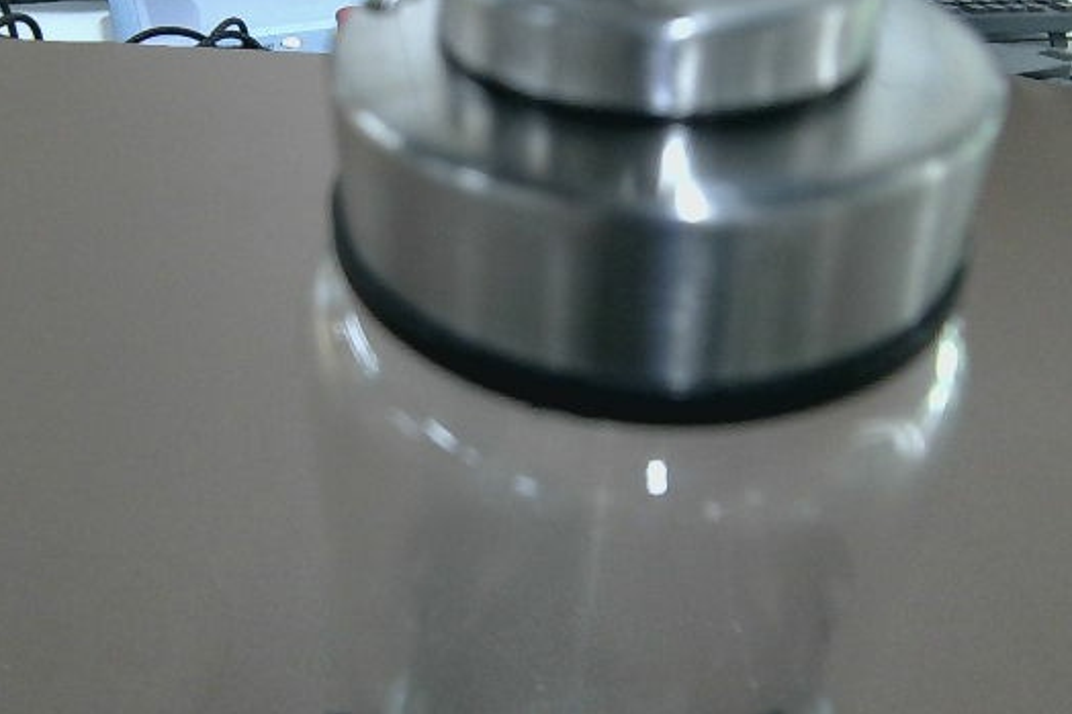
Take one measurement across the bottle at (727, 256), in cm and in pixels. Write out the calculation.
True size: about 24.1 cm
Opposite edges: (334, 222), (960, 277)
Size in the image = sqrt((960 - 334)^2 + (277 - 222)^2) = 628 px
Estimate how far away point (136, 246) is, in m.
0.357
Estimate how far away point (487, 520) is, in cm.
25.2
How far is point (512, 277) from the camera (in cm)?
28.6
